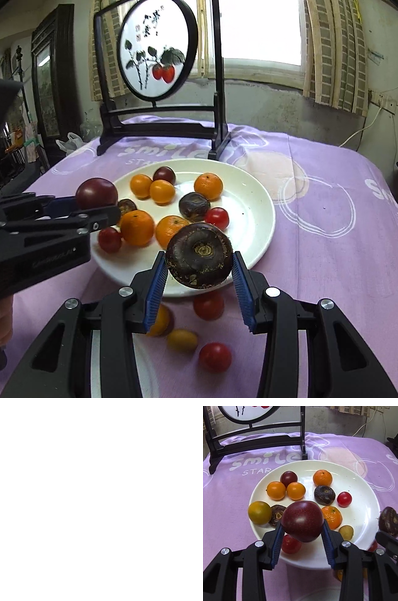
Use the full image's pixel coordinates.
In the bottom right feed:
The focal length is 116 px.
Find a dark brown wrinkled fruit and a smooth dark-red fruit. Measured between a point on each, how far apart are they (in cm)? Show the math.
Dark brown wrinkled fruit: pixel (390, 521), depth ≈ 10.3 cm
Smooth dark-red fruit: pixel (303, 521), depth ≈ 9.4 cm
Offset across the image ≈ 10.1 cm
Depth offset = 10.3 − 9.4 = 0.9 cm
Total distance = √(offset across the image² + depth offset²) = √(10.1² + 0.9²) = 10.1 cm
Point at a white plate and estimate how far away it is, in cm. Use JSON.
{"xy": [364, 490], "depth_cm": 24.1}
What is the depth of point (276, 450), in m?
0.391
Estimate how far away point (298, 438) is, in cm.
35.9
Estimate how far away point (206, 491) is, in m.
0.257
